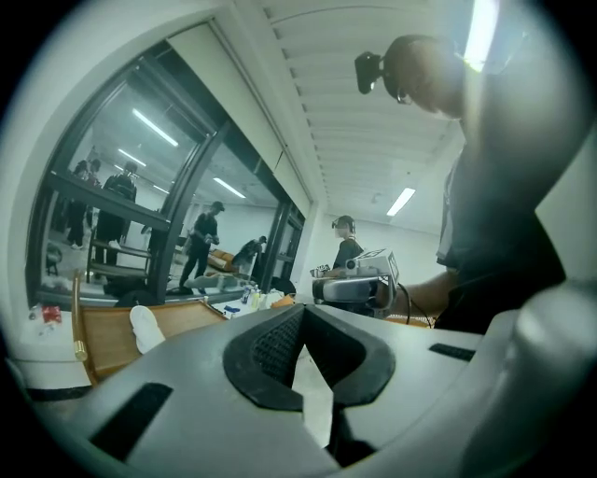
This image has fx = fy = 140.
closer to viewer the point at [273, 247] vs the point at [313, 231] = the point at [273, 247]
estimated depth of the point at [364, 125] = 4.7 feet
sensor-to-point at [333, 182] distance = 9.4 feet
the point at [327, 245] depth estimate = 12.3 feet
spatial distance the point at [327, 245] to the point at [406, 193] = 7.5 feet
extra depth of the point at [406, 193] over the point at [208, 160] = 3.2 feet
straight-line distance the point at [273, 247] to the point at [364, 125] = 7.4 feet
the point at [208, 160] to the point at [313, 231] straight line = 8.8 feet
